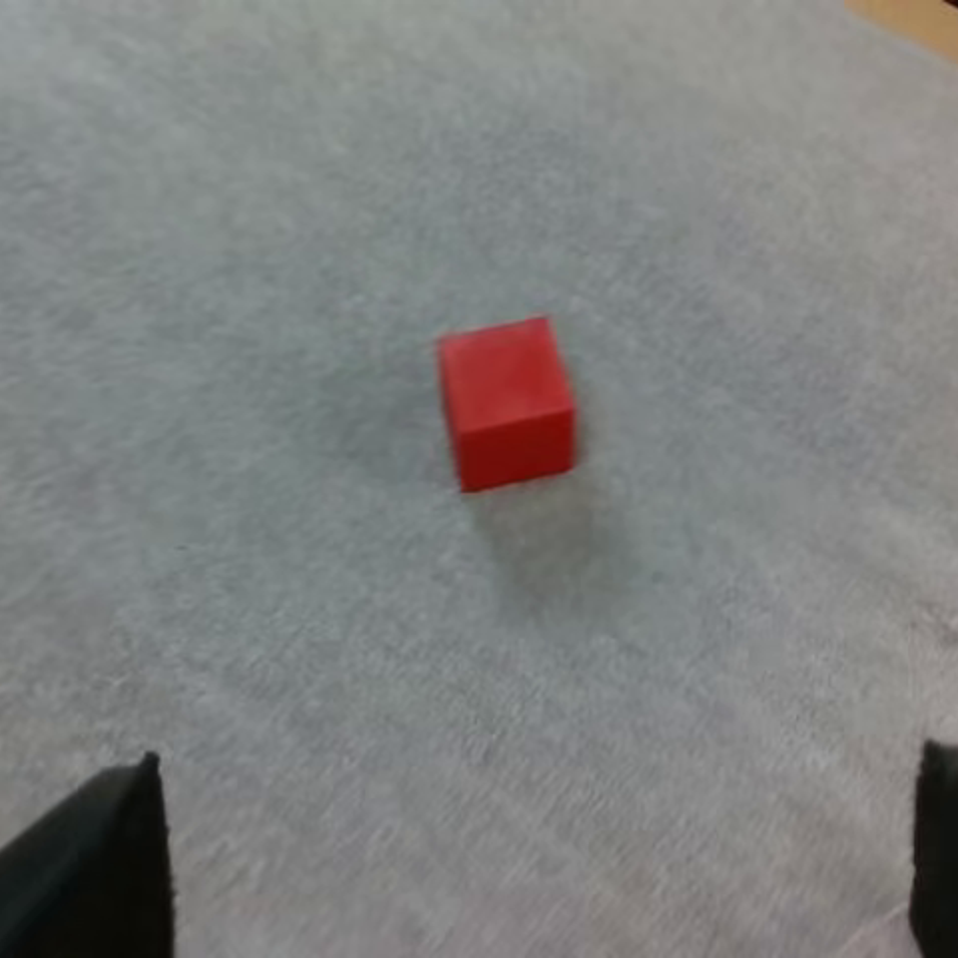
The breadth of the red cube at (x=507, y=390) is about 4.1 centimetres.
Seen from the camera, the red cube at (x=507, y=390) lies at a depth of 39.2 centimetres.
